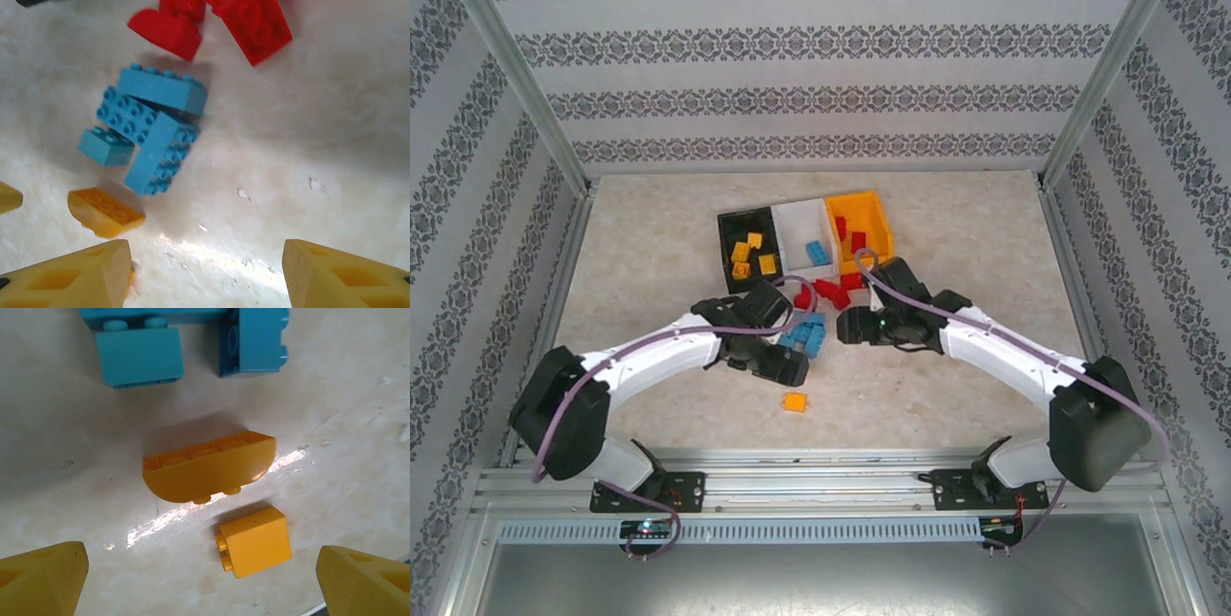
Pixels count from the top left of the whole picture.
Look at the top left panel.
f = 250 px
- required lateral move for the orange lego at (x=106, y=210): left
